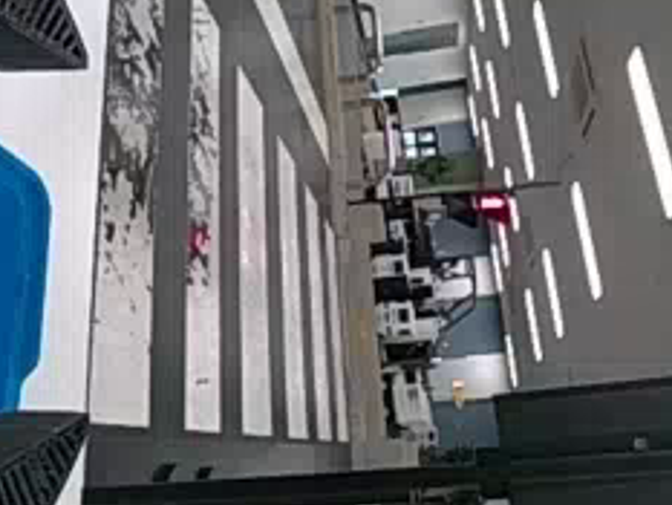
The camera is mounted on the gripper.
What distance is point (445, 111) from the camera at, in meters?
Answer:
6.321 meters
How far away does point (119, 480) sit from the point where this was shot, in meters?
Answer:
2.001 meters
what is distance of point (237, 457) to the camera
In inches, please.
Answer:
121.7 inches
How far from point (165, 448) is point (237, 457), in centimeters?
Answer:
80.5 centimeters
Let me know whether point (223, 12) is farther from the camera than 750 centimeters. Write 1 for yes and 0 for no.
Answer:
0
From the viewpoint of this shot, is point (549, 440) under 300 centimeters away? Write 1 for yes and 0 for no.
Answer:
1
